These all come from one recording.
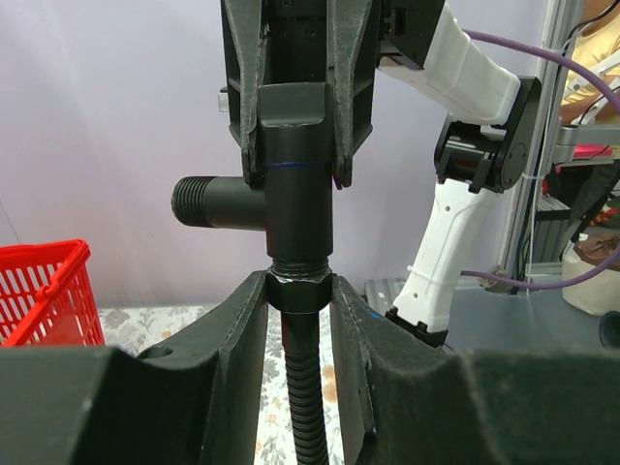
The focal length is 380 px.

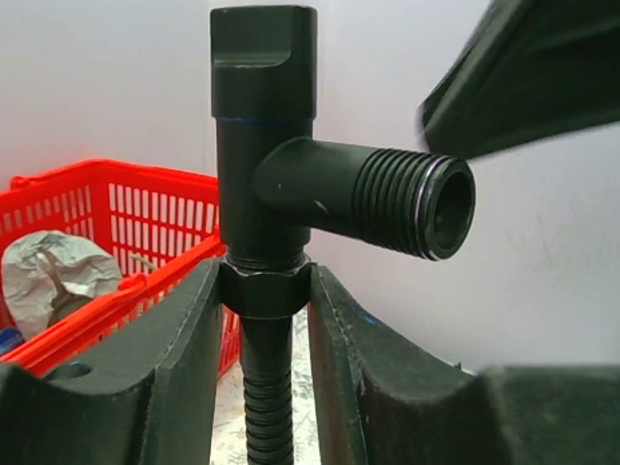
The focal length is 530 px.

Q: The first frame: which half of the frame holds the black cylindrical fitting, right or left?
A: left
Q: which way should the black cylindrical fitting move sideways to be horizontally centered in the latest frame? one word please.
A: left
